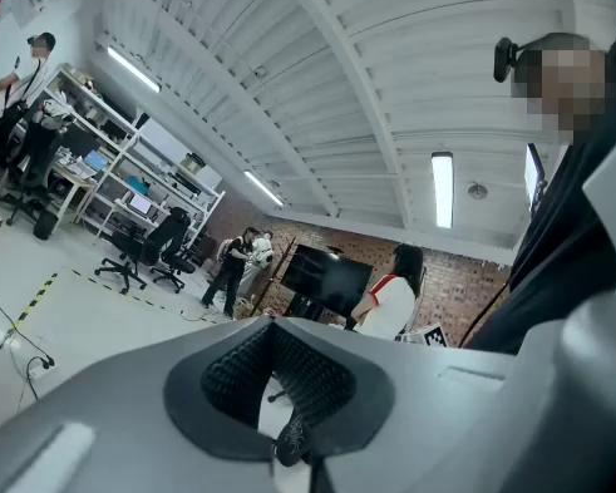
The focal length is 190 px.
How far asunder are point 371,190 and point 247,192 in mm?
3027

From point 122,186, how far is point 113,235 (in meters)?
1.742

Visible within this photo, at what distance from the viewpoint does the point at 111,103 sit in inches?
81.38

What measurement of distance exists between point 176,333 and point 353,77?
113.50 inches

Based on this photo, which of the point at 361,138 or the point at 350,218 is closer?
the point at 361,138

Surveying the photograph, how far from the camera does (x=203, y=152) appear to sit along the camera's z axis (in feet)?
10.900

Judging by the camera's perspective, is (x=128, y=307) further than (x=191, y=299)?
No

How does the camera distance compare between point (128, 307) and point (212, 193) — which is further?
point (212, 193)

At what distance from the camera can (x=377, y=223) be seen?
135.61 inches

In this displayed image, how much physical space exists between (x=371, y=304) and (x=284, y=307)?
284.8 cm

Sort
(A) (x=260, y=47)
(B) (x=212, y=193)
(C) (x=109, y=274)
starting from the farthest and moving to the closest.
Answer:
1. (B) (x=212, y=193)
2. (C) (x=109, y=274)
3. (A) (x=260, y=47)

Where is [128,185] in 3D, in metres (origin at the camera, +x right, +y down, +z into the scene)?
(-2.770, -0.903, 2.033)

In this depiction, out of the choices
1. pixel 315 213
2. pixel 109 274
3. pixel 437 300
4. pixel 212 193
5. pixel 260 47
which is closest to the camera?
pixel 260 47

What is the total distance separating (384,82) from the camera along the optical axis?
1.315m

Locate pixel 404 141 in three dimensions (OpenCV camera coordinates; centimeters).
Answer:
(110.8, -111.4, 184.3)

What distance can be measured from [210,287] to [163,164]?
2445 mm

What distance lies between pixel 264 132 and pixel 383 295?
2585mm

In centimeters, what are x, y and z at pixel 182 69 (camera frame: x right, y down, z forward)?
(-176.1, -262.8, 167.5)

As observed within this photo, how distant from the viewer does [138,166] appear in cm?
225.5

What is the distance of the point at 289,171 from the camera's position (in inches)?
136.43

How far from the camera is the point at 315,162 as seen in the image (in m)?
2.894

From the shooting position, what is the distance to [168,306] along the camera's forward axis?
1909 mm

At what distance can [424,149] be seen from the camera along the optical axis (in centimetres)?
182.7
